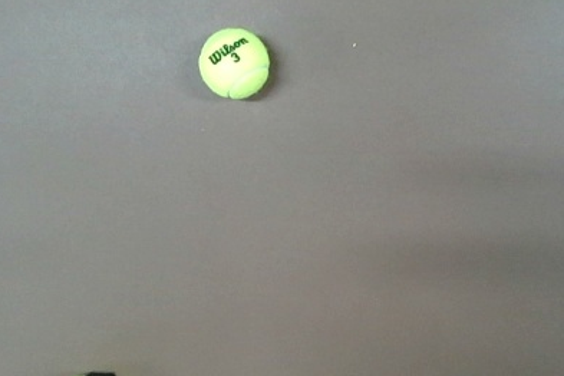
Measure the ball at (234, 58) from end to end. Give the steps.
True size: about 6.5 cm
Edge pixels: (234, 29), (234, 98)
Apparent size = 98 - 29 = 69 px
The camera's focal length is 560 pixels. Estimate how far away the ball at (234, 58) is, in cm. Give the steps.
Depth = focal length * true size / apparent size = 560 * 6.5 / 69 = 52.8 cm
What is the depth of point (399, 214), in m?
0.607
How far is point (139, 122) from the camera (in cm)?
59.5
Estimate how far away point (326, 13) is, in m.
0.572
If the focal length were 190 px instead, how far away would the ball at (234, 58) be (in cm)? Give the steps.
Depth = focal length * true size / apparent size = 190 * 6.5 / 69 = 17.9 cm
